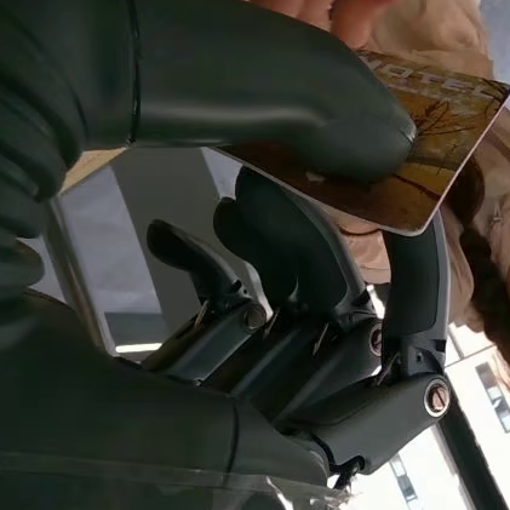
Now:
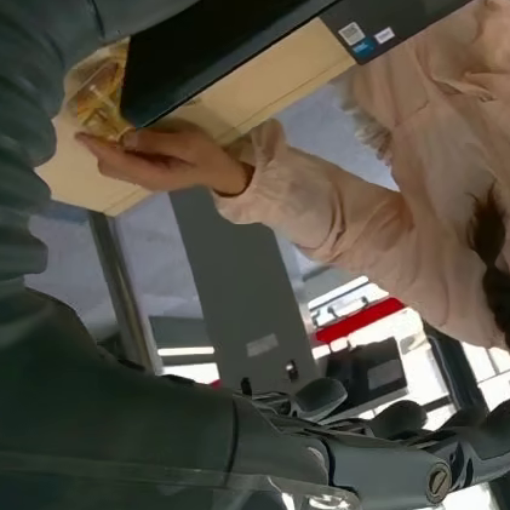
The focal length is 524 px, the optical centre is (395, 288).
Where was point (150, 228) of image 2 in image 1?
[102, 220]
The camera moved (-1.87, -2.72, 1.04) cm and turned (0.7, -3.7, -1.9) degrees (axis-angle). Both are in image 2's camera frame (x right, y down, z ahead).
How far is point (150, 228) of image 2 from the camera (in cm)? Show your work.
Match in image 1: (102, 220)
Lens distortion: small
Corrected for the turn = (102, 220) rotated by (-0.7, 3.7, 1.9) degrees = (148, 220)
Shift in y = 220 - 228 = -8 px, too small to triangulate
Depth by eye ~ 206.1 cm
